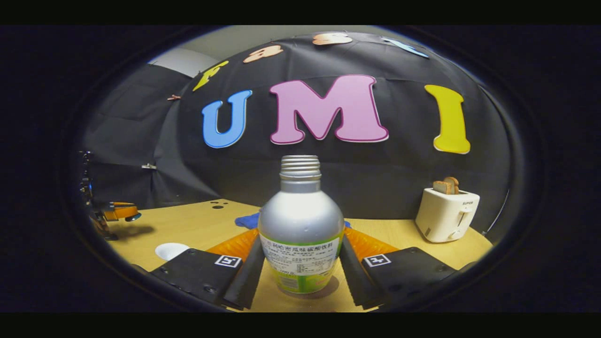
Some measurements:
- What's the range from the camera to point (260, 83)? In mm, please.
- 468 mm.
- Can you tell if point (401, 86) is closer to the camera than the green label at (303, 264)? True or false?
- False.
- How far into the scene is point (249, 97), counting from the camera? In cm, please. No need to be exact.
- 49 cm.
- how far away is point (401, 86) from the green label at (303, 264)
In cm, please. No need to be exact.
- 54 cm.
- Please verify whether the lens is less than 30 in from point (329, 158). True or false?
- True.
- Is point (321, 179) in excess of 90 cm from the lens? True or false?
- False.
